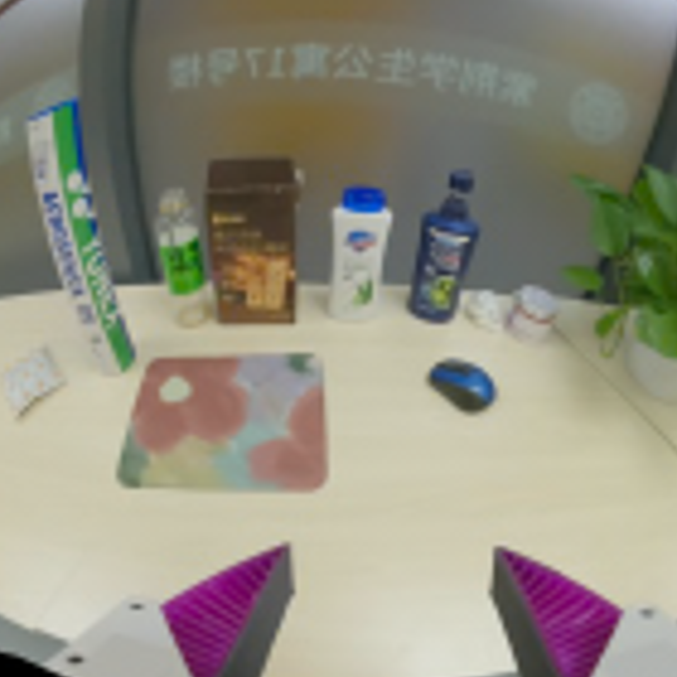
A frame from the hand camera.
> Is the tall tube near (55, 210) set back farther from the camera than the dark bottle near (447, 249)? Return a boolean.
False
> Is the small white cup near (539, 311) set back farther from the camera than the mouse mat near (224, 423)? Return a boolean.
True
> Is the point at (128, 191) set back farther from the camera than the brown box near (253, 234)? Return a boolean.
True
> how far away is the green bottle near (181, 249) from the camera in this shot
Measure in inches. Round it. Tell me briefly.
The camera is separated from the green bottle near (181, 249) by 21 inches.
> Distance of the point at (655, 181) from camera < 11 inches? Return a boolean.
False
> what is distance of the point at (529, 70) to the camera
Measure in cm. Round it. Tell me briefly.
Relative to the camera, the point at (529, 70) sits at a depth of 53 centimetres.
